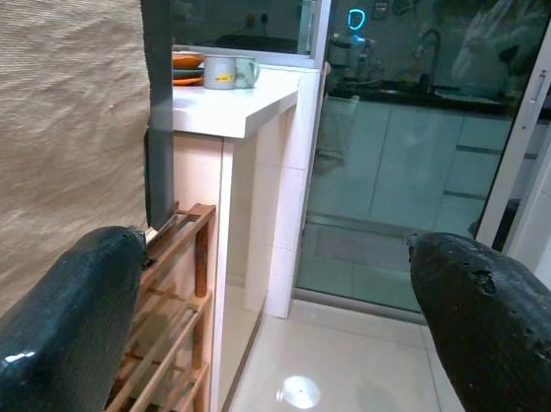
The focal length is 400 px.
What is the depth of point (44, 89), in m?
0.295
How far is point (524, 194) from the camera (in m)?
1.087
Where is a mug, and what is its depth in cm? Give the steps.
Location: (219, 65)
Opposite edges: (204, 71), (235, 73)
Span in the image = √((235 − 204)² + (73 − 71)²) = 31 px
Actual span ≈ 7.5 cm
Depth = focal length × actual span / span in the image = 400 × 7.5 / 31 = 96.8 cm
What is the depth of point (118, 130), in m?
0.398
